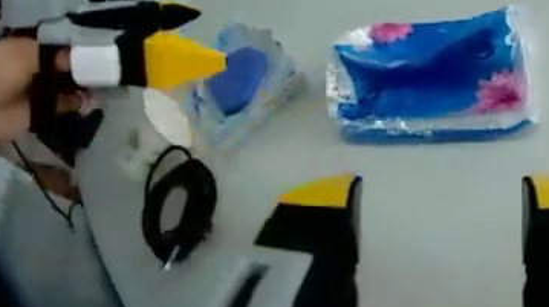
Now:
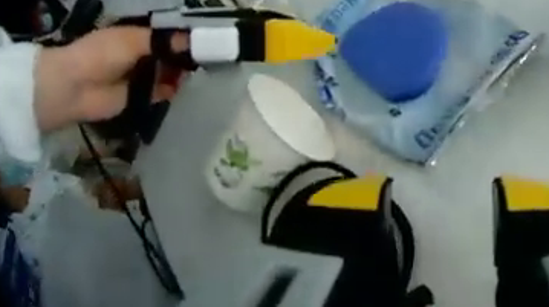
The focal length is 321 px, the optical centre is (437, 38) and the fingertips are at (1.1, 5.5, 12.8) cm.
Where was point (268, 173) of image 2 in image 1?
[150, 152]
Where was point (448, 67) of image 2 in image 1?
[258, 93]
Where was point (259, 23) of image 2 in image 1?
[139, 41]
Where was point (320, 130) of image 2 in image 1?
[185, 128]
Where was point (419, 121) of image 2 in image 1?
[228, 127]
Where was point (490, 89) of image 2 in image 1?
[263, 109]
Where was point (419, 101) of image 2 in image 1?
[236, 115]
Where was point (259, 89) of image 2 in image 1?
[148, 97]
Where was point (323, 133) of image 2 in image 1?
[186, 130]
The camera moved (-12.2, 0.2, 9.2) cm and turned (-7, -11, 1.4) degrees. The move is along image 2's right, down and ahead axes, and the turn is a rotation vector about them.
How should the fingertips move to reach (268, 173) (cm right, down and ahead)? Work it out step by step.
Same point in image 1: (150, 152)
Lens distortion: too large to triangulate
Depth ≈ 16.4 cm
Right of the camera ≈ -10.3 cm
Down from the camera ≈ 8.2 cm
From the fingertips = (right, down, depth) - fingertips = (-10.3, 8.2, 16.4) - (1.1, 5.5, 12.8) = (-11.4, 2.7, 3.6) cm
Between the fingers? no
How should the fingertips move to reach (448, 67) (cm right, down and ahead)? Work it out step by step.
Same point in image 1: (258, 93)
Lens distortion: too large to triangulate
Depth ≈ 20.5 cm
Right of the camera = (x - centre x) * depth / focal length = (448 - 437) * 20.5 / 321 = 0.7 cm
Down from the camera = (y - centre y) * depth / focal length = (67 - 38) * 20.5 / 321 = 1.9 cm
From the fingertips = (right, down, depth) - fingertips = (0.7, 1.9, 20.5) - (1.1, 5.5, 12.8) = (-0.4, -3.6, 7.7) cm
Between the fingers? no
